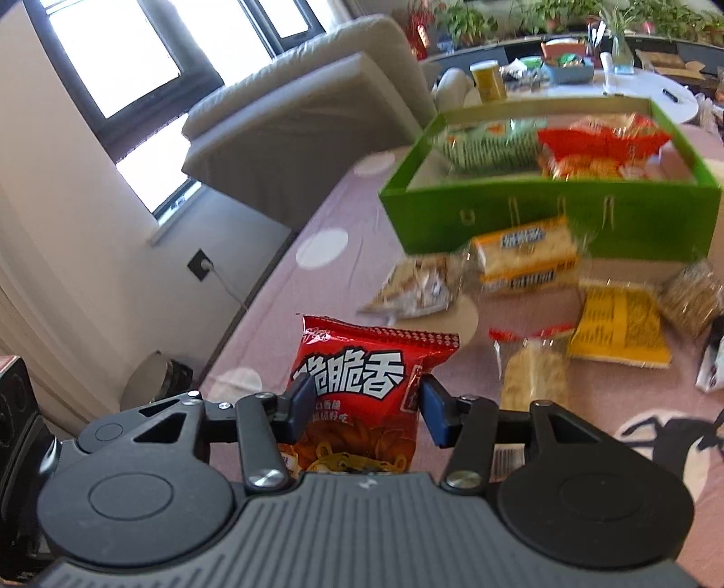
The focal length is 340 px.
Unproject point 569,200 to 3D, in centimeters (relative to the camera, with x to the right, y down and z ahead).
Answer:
(13.3, -6.5, 18.3)

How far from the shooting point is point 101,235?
0.725 m

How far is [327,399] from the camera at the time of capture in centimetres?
12.8

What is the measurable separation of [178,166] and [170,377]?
79.1cm

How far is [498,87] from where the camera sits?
0.731m

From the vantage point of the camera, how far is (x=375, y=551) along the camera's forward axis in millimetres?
39

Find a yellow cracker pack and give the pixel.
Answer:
[525, 253]

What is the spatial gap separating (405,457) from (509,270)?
0.129 meters

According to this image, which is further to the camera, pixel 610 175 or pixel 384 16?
pixel 384 16

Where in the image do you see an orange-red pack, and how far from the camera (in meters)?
[597, 145], 0.200 meters

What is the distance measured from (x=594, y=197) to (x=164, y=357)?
0.931 m

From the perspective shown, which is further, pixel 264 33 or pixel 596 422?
pixel 264 33

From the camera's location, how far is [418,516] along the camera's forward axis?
46 mm

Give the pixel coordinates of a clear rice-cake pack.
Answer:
(534,376)

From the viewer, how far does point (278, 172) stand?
69.4 centimetres

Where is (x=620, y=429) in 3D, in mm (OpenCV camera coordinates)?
(132, 67, 127)

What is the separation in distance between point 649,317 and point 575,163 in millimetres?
136

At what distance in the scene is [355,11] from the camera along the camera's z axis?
1641mm

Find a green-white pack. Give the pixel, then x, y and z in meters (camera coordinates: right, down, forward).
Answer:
(488, 143), at (0.116, -0.148, 0.275)

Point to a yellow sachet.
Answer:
[620,326]

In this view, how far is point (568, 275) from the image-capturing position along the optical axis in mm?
186

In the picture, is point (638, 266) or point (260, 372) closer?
point (638, 266)

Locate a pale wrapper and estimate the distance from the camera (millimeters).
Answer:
(416, 285), 243 millimeters
